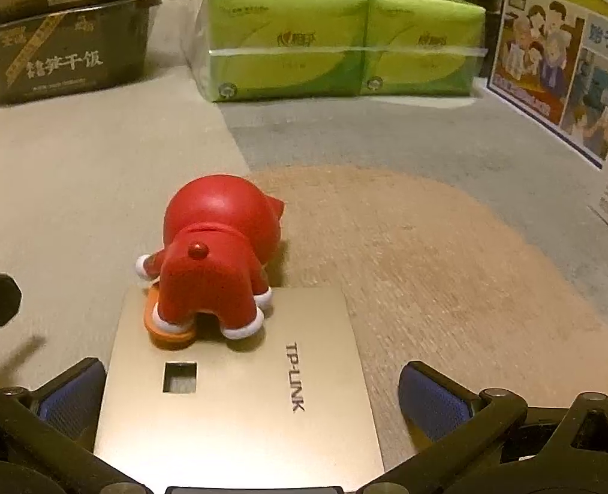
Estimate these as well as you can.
what is distance of pixel (242, 80) to the camera
No need to be exact. Write numbers in words.
thirty-three centimetres
depth of pixel (487, 370)
No need to be exact. Write numbers in words.
sixteen centimetres
Please give distance of pixel (277, 388) from pixel (242, 80). No need to be exact. Write numbers in words.
twenty-seven centimetres
